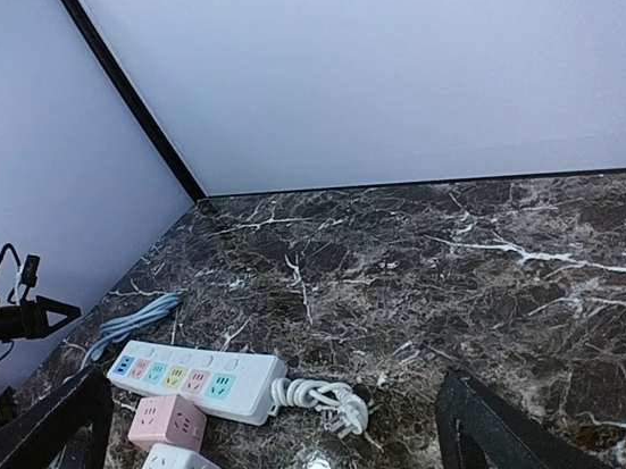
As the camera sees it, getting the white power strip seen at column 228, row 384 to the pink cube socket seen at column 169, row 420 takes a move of 5.9 centimeters left, 2.5 centimeters down and 4.7 centimeters back.
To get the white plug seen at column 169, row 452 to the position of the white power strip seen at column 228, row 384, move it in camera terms 5.2 centimeters right, 4.2 centimeters up and 8.4 centimeters forward.
